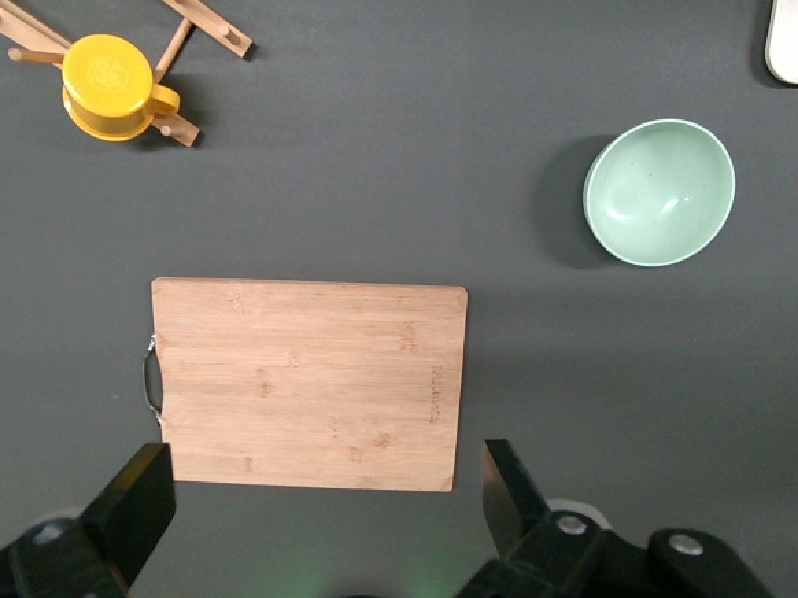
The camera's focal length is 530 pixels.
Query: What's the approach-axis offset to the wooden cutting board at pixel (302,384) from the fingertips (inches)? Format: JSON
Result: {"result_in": 16.0}
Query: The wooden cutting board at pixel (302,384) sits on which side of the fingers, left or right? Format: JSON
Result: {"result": "left"}
